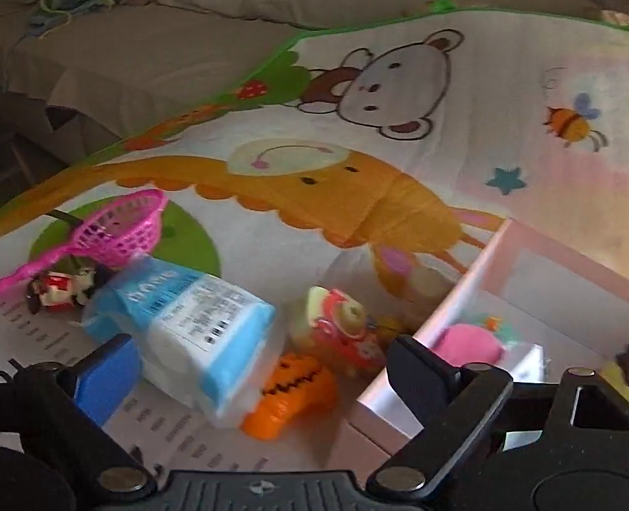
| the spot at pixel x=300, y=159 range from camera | 49 cm |
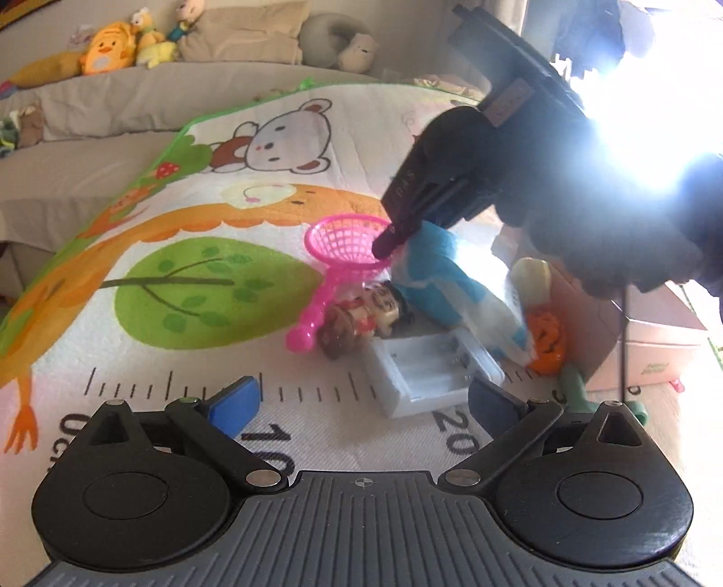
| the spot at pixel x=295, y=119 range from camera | 61 cm |
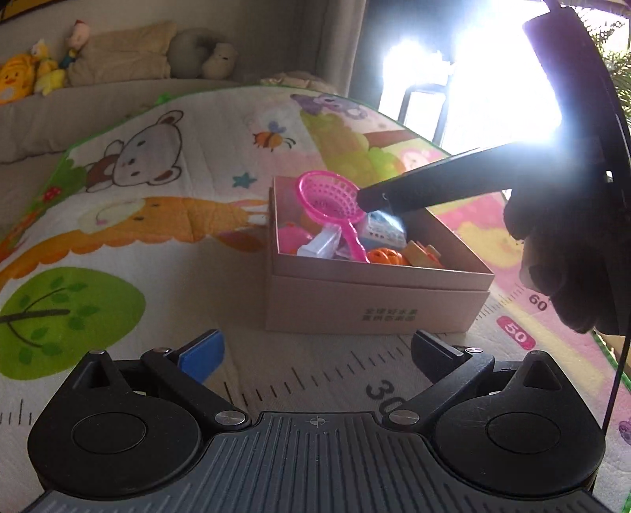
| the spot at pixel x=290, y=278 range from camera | 20 cm |
